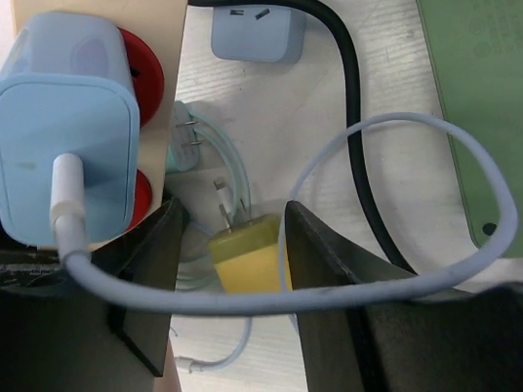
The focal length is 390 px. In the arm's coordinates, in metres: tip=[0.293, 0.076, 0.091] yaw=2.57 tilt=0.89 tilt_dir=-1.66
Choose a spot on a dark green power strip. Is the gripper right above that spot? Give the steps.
Dark green power strip: pixel (478, 4)
Where the gripper would land: (303, 181)
Offset right in the picture ≈ 0.079 m
Offset up in the picture ≈ 0.078 m
Picture right, in the arm's axes = (cos(yaw), sin(yaw)) = (cos(2.57), sin(2.57)) = (-0.841, 0.541)
Picture up, in the arm's axes = (-sin(yaw), cos(yaw)) = (-0.541, -0.841)
Move = offset right * picture right + offset up * picture up = 0.079 * (-0.841, 0.541) + 0.078 * (-0.541, -0.841) = (-0.109, -0.023) m
Target = tip + move = (0.293, 0.076) + (-0.109, -0.023) = (0.184, 0.053) m
Distance to move = sqrt((-0.109)^2 + (-0.023)^2) = 0.111 m
Lined up (within 0.02 m)? 0.111 >= 0.02, so no
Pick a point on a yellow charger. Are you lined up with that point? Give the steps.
Yellow charger: pixel (244, 251)
Where the gripper would land: (303, 181)
Offset right in the picture ≈ -0.023 m
Offset up in the picture ≈ -0.037 m
Picture right, in the arm's axes = (cos(yaw), sin(yaw)) = (cos(2.57), sin(2.57)) = (-0.841, 0.541)
Picture up, in the arm's axes = (-sin(yaw), cos(yaw)) = (-0.541, -0.841)
Move = offset right * picture right + offset up * picture up = -0.023 * (-0.841, 0.541) + (-0.037) * (-0.541, -0.841) = (0.039, 0.019) m
Target = tip + move = (0.293, 0.076) + (0.039, 0.019) = (0.332, 0.095) m
Distance to move = sqrt(0.039^2 + 0.019^2) = 0.043 m
Lined up (within 0.02 m)? 0.043 >= 0.02, so no
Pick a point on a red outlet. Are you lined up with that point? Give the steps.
Red outlet: pixel (146, 72)
Where the gripper would land: (303, 181)
Offset right in the picture ≈ -0.003 m
Offset up in the picture ≈ 0.048 m
Picture right, in the arm's axes = (cos(yaw), sin(yaw)) = (cos(2.57), sin(2.57)) = (-0.841, 0.541)
Picture up, in the arm's axes = (-sin(yaw), cos(yaw)) = (-0.541, -0.841)
Move = offset right * picture right + offset up * picture up = -0.003 * (-0.841, 0.541) + 0.048 * (-0.541, -0.841) = (-0.023, -0.042) m
Target = tip + move = (0.293, 0.076) + (-0.023, -0.042) = (0.270, 0.034) m
Distance to move = sqrt((-0.023)^2 + (-0.042)^2) = 0.048 m
Lined up (within 0.02 m)? 0.048 >= 0.02, so no
